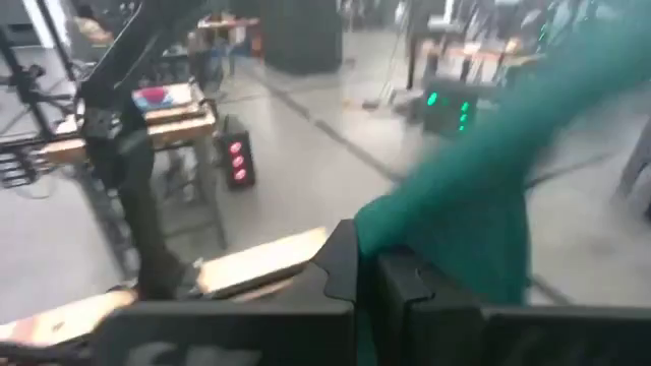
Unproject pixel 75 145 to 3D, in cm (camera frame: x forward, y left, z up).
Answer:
(148.5, 114.0, 15.8)

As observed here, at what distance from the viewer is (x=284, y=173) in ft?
9.551

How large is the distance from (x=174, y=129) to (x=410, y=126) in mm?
2826

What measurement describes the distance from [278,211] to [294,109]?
2352 mm

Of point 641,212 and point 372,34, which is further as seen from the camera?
point 372,34

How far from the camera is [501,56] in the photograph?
3.128 meters

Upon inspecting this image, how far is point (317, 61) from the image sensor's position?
5279mm

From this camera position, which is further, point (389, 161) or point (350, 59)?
point (350, 59)

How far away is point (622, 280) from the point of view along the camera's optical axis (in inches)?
71.68

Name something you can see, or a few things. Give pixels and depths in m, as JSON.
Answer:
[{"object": "napkin", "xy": [374, 229], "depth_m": 0.087}]

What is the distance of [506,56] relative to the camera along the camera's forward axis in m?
3.100

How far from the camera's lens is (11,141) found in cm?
146.8

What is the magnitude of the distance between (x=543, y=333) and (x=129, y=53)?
46.9 centimetres

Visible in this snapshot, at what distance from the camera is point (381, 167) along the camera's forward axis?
297.2 cm

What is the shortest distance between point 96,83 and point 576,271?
7.809 ft

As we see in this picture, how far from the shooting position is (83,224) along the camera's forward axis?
88.91 inches

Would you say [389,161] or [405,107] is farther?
[405,107]

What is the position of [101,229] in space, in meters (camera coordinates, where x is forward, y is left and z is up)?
(1.755, 1.208, -0.265)
